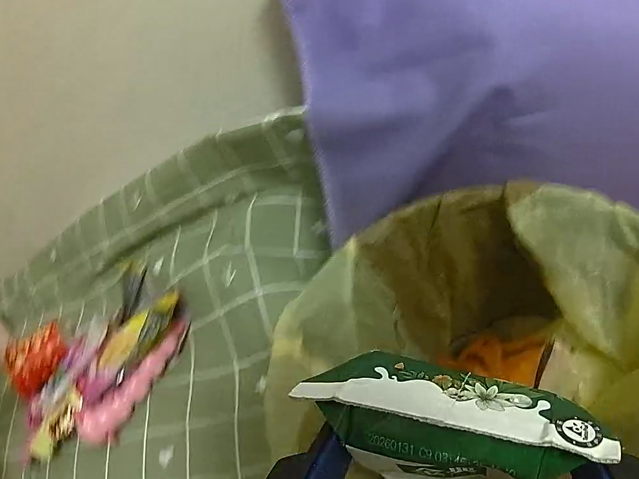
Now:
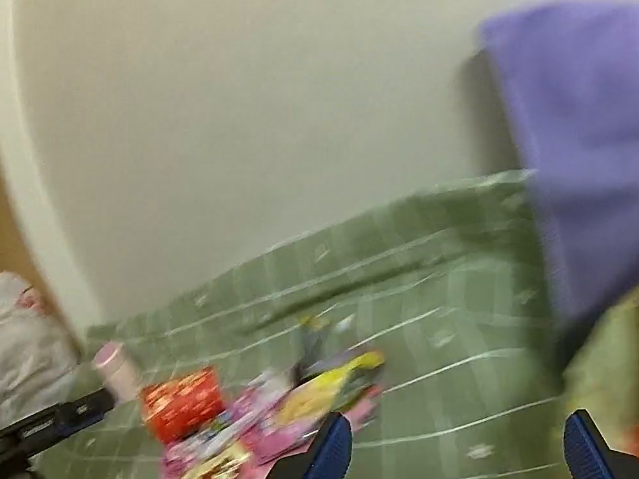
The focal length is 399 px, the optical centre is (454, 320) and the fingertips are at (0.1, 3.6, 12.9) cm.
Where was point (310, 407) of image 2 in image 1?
[121, 350]
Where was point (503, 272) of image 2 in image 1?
[297, 205]
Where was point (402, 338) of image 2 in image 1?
[203, 277]
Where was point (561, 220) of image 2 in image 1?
[329, 152]
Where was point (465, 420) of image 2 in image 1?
[250, 355]
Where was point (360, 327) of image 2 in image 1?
[171, 268]
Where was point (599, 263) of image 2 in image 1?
[369, 195]
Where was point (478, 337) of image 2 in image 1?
[256, 272]
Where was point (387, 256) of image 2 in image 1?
[191, 197]
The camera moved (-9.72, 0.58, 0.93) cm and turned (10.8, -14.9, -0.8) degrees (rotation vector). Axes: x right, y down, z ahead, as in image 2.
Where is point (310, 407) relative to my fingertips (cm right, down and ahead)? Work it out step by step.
Match in image 1: (121, 350)
Lens distortion: too large to triangulate
Depth ≈ 30.4 cm
Right of the camera ≈ -11.7 cm
Down from the camera ≈ 7.1 cm
From the fingertips = (right, down, depth) - fingertips = (-11.7, 7.1, 30.4) - (0.1, 3.6, 12.9) = (-11.8, 3.5, 17.5) cm
Between the fingers? no
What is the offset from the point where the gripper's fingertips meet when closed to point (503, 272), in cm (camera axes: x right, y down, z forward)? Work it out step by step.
Match in image 1: (297, 205)
Lens distortion: too large to triangulate
Depth ≈ 37.3 cm
Right of the camera = (x - centre x) * depth / focal length = (503 - 454) * 37.3 / 399 = 4.6 cm
Down from the camera = (y - centre y) * depth / focal length = (272 - 320) * 37.3 / 399 = -4.5 cm
From the fingertips = (right, down, depth) - fingertips = (4.6, -4.5, 37.3) - (0.1, 3.6, 12.9) = (4.5, -8.1, 24.4) cm
Between the fingers? no
